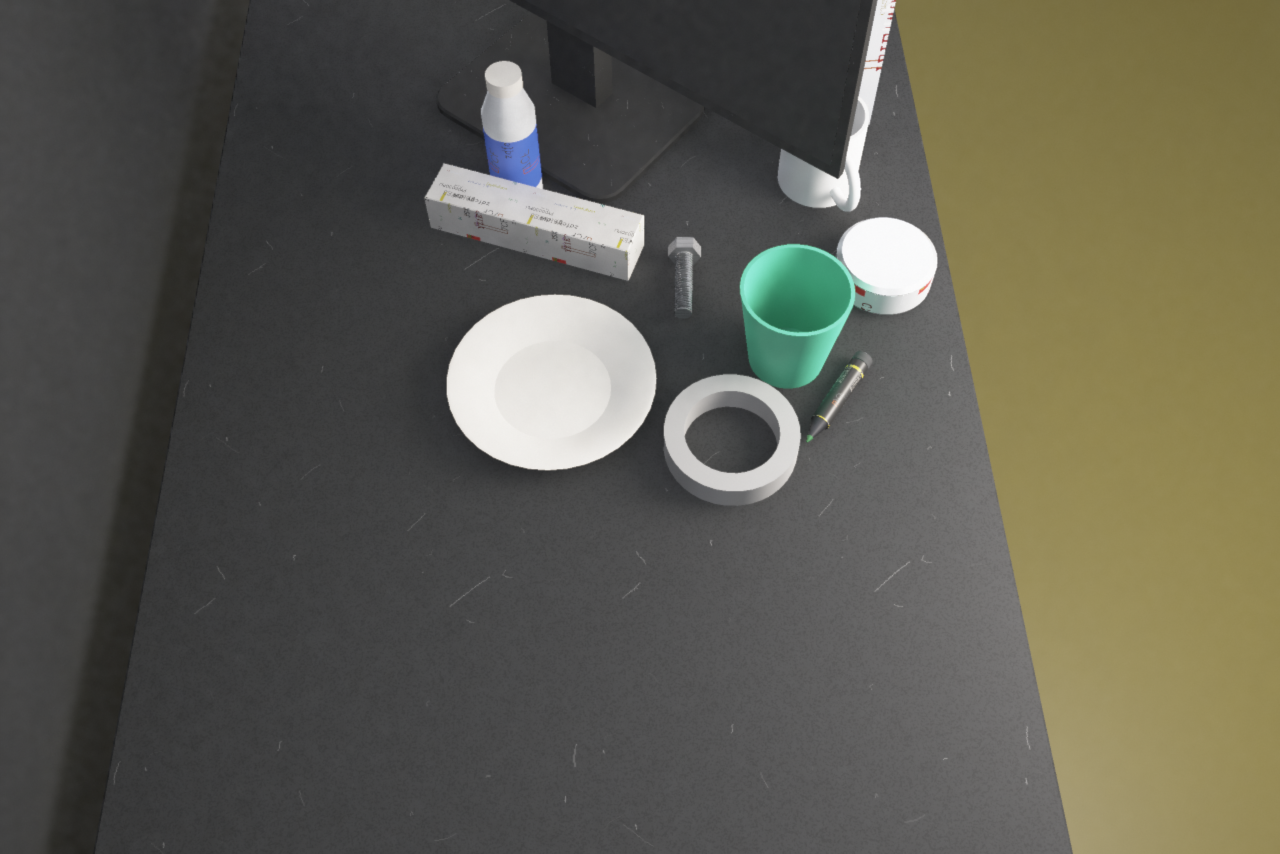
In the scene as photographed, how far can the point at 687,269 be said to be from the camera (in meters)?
1.071

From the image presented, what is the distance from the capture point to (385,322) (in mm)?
1066

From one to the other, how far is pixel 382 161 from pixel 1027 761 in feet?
2.495

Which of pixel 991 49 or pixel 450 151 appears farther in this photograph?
pixel 991 49

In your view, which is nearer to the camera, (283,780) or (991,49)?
(283,780)

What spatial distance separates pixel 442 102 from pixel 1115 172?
139.0 cm

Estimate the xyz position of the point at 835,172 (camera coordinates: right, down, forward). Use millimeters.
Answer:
(160, -208, 1017)

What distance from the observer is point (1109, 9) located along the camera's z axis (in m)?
2.353

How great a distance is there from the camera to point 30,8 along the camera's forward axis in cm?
87.3

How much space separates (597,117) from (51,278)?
51.1 cm

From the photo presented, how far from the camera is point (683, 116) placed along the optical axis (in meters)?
1.178

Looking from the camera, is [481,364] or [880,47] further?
[880,47]

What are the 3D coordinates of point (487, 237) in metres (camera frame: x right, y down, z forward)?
(-0.135, -0.168, 1.104)

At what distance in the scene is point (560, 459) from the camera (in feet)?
3.208

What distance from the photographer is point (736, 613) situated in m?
0.927

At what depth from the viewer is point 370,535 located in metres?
0.962

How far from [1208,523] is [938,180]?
724 millimetres
